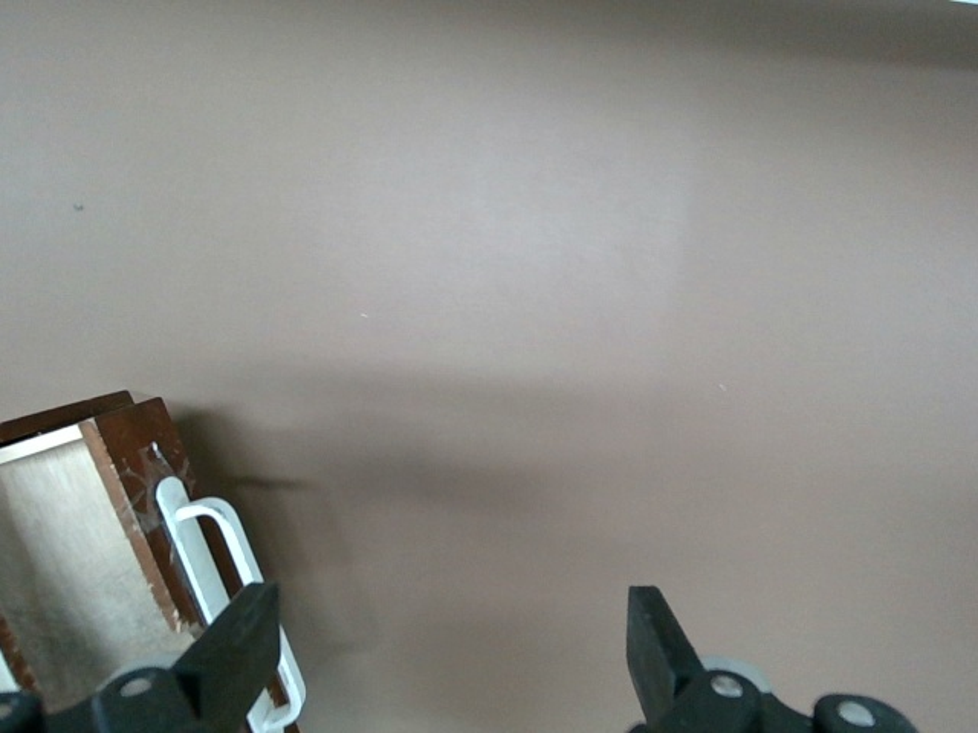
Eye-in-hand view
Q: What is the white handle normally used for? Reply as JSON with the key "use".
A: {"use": "gripping and pulling something open"}
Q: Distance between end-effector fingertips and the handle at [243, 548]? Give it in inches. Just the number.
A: 12.7
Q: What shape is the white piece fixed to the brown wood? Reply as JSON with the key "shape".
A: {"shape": "long loop with rounded corners"}
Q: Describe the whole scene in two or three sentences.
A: A mostly bare, greyish-beige surface fills the view, with soft shadows across it. At the lower left is part of a brown wooden box-like object with a white handle on it. Two dark gripper fingers reach in from the bottom edge.
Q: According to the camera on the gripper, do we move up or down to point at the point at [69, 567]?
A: down
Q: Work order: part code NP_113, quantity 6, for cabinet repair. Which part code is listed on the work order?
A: NP_113
